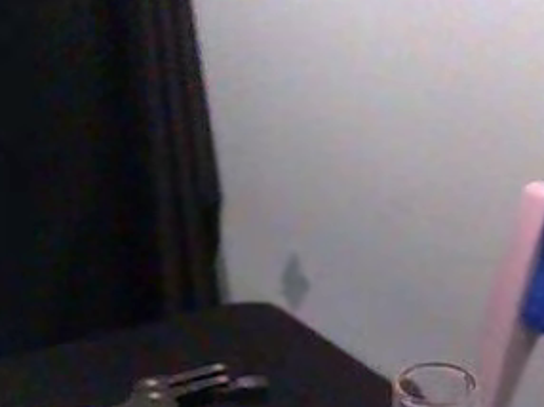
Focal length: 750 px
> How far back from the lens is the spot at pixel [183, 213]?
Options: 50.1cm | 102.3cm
102.3cm
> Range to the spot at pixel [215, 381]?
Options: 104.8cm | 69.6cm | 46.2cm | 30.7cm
46.2cm
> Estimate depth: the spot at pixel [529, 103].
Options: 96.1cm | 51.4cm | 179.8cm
51.4cm
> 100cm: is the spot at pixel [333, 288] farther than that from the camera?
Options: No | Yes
No
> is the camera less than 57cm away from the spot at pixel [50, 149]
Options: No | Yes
No
